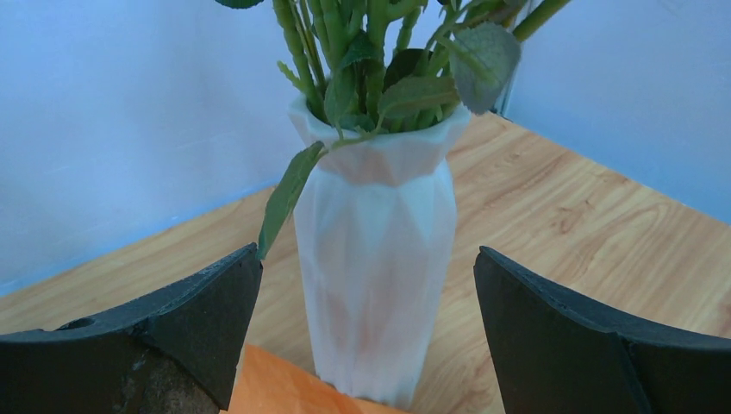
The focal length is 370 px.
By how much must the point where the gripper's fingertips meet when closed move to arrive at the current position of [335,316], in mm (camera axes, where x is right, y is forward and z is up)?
(-17, 39, -36)

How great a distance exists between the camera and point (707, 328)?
344 mm

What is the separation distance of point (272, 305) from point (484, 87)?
320mm

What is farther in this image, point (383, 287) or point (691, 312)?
point (691, 312)

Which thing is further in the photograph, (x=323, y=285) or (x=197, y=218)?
(x=197, y=218)

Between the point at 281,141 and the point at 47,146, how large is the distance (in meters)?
0.23

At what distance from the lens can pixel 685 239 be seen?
0.43 meters

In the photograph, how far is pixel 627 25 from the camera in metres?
0.51

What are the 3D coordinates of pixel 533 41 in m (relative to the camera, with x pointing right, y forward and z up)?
(0.271, 0.622, 0.285)

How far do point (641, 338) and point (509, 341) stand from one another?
0.174 feet

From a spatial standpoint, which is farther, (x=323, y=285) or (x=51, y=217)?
(x=51, y=217)

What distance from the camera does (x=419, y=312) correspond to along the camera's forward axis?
0.19 meters

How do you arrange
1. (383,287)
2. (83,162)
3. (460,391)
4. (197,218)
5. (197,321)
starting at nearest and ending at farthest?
1. (197,321)
2. (383,287)
3. (460,391)
4. (83,162)
5. (197,218)

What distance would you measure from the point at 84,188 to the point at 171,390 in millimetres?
370

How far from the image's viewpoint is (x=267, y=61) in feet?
1.33

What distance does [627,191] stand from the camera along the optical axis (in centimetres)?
50.0

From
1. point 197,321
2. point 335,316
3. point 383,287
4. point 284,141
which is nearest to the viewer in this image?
point 197,321

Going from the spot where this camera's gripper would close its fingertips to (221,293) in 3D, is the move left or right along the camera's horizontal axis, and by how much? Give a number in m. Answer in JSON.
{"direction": "left", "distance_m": 0.042}

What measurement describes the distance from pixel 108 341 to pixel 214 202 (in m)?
0.42

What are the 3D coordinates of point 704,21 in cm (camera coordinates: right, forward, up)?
(40.2, 44.7, 23.0)

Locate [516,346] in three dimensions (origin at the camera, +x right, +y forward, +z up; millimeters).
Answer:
(42, 108, -39)

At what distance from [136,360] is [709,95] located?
0.64 metres

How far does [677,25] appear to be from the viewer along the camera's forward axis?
46.6 centimetres

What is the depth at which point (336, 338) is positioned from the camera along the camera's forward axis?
7.95 inches

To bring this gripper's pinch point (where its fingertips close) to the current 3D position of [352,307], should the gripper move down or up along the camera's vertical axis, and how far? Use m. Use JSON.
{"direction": "down", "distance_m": 0.029}

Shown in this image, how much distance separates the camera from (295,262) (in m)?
0.39

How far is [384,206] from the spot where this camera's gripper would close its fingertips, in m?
0.02
